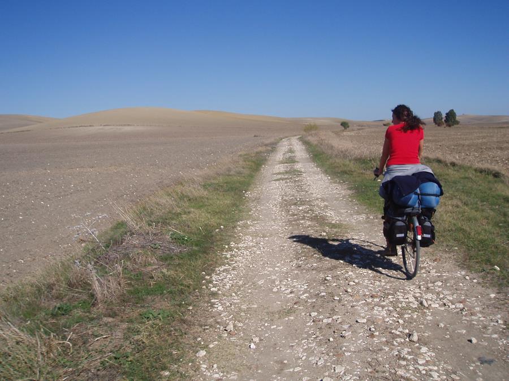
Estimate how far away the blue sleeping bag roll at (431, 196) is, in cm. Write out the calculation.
Edges: (430, 181), (430, 208)
Real size: about 35.1 cm
Size in pixels = 208 - 181 = 27 px
Focal length: about 410 px
Distance = focal length * real size / size in pixels = 410 * 35.1 / 27 = 533.0 cm
